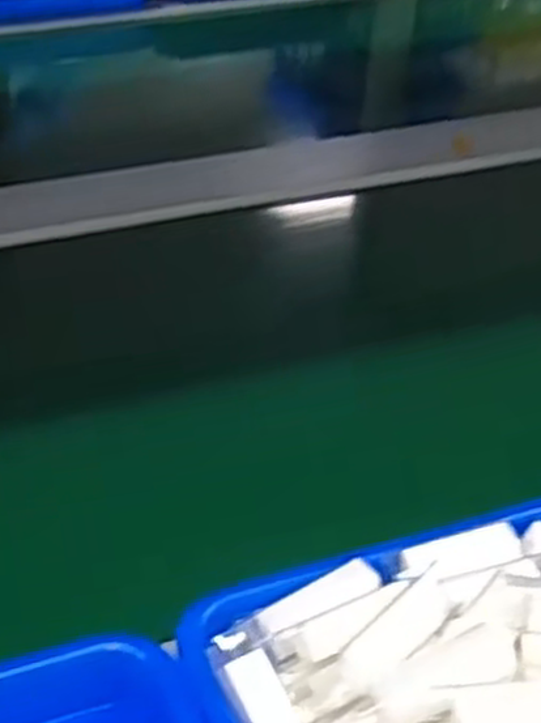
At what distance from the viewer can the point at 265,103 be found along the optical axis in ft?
4.831

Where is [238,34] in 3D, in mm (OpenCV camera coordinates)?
(-44, -416, 1287)

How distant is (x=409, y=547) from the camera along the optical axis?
433mm

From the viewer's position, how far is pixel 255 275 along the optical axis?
1554mm

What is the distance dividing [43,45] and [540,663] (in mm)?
1352

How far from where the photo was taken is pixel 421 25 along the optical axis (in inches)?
55.50

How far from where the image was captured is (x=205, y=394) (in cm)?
152.0

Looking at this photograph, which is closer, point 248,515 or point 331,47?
point 331,47

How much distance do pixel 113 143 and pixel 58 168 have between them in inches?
4.71

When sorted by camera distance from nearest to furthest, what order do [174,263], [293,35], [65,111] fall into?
[293,35] → [174,263] → [65,111]

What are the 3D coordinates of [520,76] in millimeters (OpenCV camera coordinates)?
(362, -410, 1486)

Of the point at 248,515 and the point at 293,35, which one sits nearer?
the point at 293,35

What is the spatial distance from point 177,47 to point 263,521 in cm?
77.6

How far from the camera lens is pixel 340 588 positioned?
1.328 feet

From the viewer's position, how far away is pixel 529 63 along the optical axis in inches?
58.26

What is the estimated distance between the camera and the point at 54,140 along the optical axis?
1.620 m

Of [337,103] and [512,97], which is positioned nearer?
[337,103]

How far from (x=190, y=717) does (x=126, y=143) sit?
1.354 m

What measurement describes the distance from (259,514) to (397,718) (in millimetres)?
1296

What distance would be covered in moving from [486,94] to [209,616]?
1.250m

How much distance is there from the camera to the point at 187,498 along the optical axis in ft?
5.058

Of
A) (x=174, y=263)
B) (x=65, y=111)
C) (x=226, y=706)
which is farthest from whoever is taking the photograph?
(x=65, y=111)

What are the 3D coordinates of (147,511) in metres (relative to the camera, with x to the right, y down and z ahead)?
(-0.199, 0.242, 1.503)
